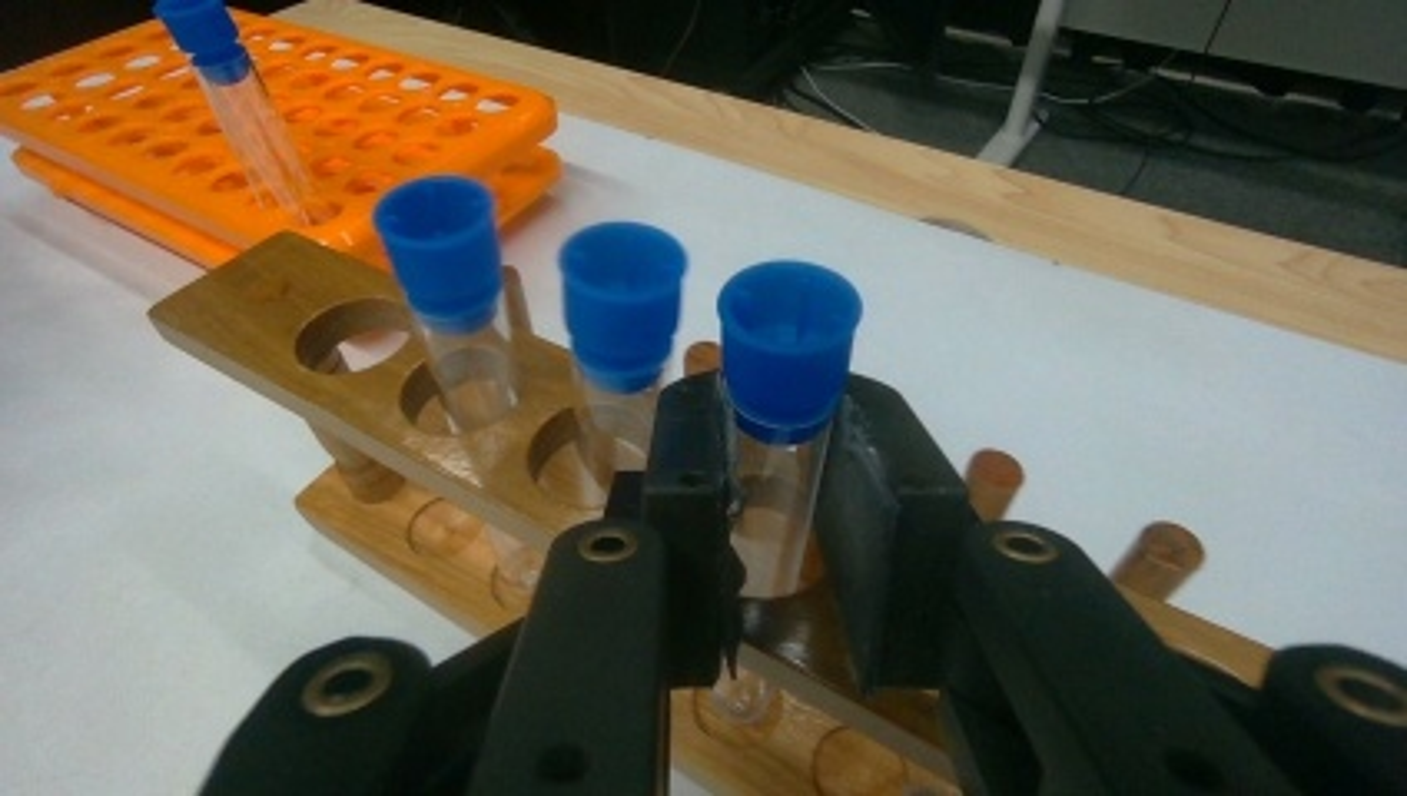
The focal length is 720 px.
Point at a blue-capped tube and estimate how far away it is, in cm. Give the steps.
Pixel: (622, 257)
Edge pixels: (623, 223), (623, 469)
Span in the image = 469 - 223 = 246 px
Physical span ≈ 3.2 cm
Distance = focal length * physical span / span in the image = 720 * 3.2 / 246 = 9.4 cm
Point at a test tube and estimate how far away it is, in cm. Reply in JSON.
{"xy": [277, 170], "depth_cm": 22.0}
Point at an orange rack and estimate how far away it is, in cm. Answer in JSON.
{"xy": [393, 117], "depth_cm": 28.6}
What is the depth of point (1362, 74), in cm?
121.8
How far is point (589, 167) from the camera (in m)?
0.346
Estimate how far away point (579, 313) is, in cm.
9.0
